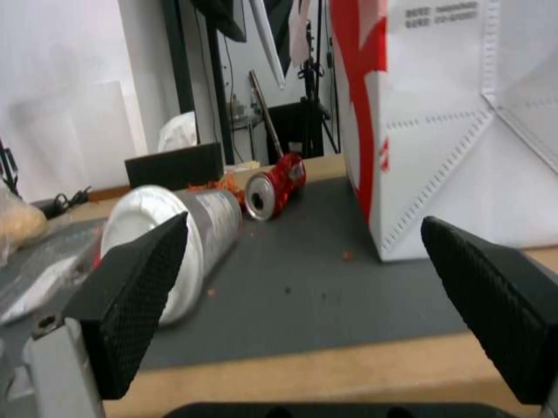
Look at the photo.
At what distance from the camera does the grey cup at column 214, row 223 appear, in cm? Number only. 31.9
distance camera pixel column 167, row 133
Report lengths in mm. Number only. 763
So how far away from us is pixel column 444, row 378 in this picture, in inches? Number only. 6.4
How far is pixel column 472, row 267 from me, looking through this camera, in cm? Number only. 9.0
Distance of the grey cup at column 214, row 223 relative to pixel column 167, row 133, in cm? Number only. 52.7
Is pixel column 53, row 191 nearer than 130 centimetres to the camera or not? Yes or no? yes
